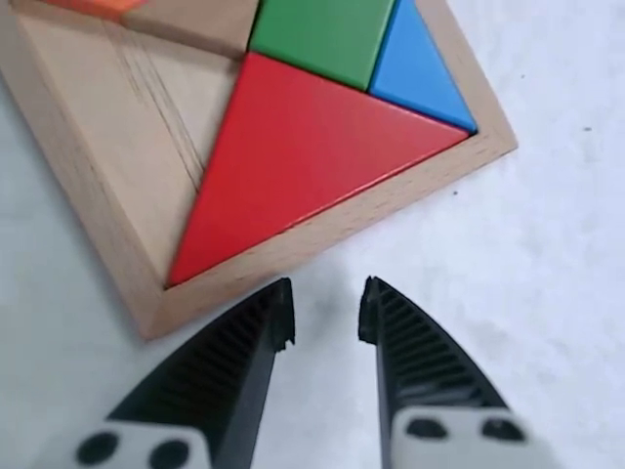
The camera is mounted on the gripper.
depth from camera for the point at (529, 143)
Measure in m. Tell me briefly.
The distance between the lens and the point at (529, 143) is 0.136 m.

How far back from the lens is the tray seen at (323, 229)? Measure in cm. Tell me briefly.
From where the picture was taken, the tray seen at (323, 229) is about 12.0 cm away.

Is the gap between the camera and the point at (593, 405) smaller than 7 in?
yes

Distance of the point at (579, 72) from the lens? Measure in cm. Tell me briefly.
From the viewpoint of this photo, the point at (579, 72) is 13.8 cm away.

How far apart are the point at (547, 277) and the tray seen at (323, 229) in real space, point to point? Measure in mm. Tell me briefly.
The distance separating the point at (547, 277) and the tray seen at (323, 229) is roughly 72 mm.

